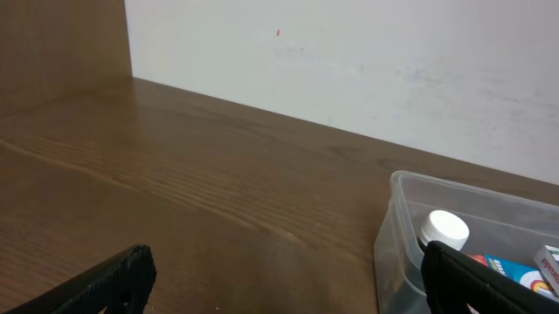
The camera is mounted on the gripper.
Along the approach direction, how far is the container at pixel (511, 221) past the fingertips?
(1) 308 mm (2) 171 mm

2

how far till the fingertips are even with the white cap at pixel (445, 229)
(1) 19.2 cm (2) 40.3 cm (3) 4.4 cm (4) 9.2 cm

4

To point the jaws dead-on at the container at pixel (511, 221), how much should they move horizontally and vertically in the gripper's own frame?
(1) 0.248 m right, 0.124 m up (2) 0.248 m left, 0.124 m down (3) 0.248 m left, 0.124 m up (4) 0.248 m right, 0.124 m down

4

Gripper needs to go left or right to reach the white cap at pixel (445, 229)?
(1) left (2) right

2

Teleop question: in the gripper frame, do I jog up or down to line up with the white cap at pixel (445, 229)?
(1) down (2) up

1

